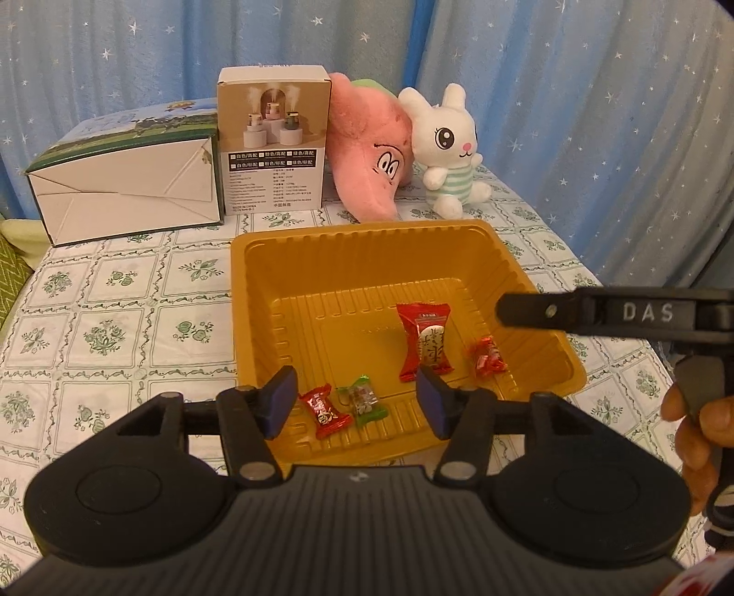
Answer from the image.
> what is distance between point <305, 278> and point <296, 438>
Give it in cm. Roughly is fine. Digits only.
15
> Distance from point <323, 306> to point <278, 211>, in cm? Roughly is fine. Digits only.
18
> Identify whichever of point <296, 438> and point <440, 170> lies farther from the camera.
point <440, 170>
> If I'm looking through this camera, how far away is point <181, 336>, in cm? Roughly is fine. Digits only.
29
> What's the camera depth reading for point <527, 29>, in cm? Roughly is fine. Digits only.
49
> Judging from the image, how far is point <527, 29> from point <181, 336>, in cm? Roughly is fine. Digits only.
81
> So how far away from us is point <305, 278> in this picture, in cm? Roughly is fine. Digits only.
33
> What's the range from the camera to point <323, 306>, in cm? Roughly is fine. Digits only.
34
